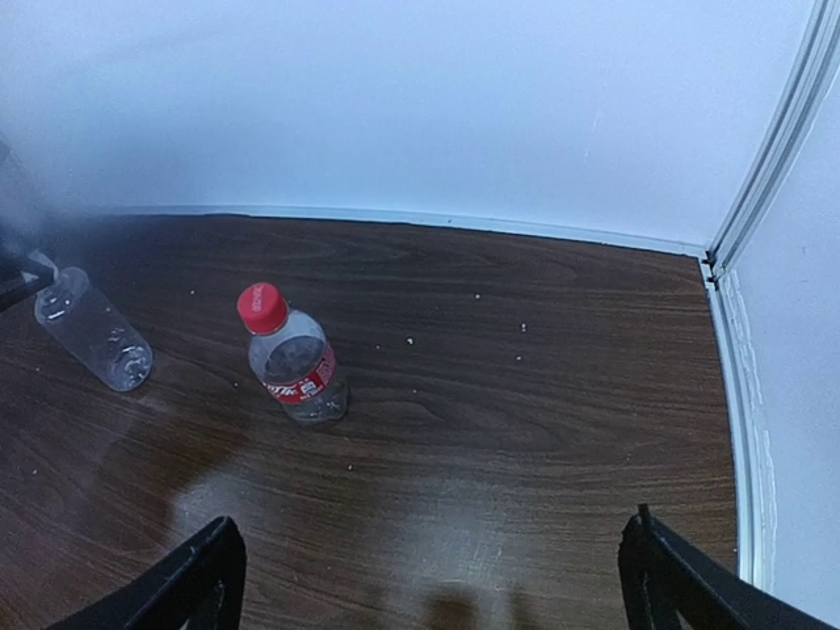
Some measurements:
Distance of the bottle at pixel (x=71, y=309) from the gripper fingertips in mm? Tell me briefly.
Looks like 398mm.
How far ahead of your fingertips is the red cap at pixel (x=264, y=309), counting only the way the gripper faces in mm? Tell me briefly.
184mm from the fingertips.
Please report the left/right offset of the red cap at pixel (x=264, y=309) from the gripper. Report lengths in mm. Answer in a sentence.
That's 104mm left.
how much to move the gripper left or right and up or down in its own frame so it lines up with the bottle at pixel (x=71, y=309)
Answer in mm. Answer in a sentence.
Shift 325mm left and 37mm down.
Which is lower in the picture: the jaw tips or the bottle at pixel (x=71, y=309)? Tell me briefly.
The jaw tips are lower in the picture.
